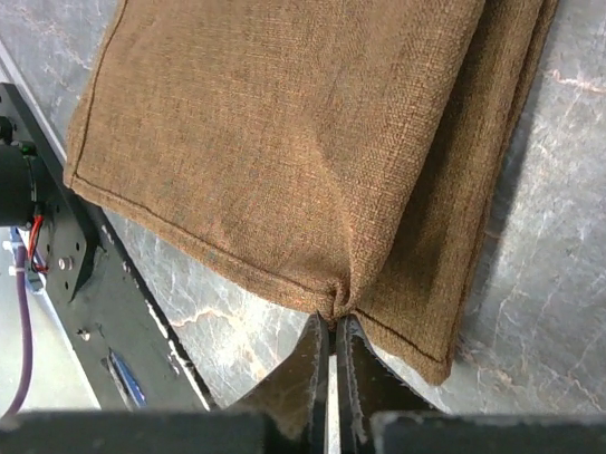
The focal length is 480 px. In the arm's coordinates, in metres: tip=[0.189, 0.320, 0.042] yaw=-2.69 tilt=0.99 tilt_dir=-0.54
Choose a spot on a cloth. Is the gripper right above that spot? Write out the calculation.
Cloth: pixel (291, 125)
Spot straight below the gripper: (383, 310)
Offset right in the picture: about -0.042 m
Offset up in the picture: about 0.067 m
Picture right, in the arm's axes = (cos(yaw), sin(yaw)) = (cos(-2.69), sin(-2.69)) = (-0.900, -0.436)
Picture up, in the arm's axes = (-sin(yaw), cos(yaw)) = (0.436, -0.900)
Move = offset right * picture right + offset up * picture up = -0.042 * (-0.900, -0.436) + 0.067 * (0.436, -0.900) = (0.067, -0.042) m
Target = tip + move = (0.189, 0.320) + (0.067, -0.042) = (0.256, 0.278) m
Length of the move = sqrt(0.067^2 + (-0.042)^2) = 0.079 m
Lined up (within 0.02 m)? 0.079 >= 0.02, so no
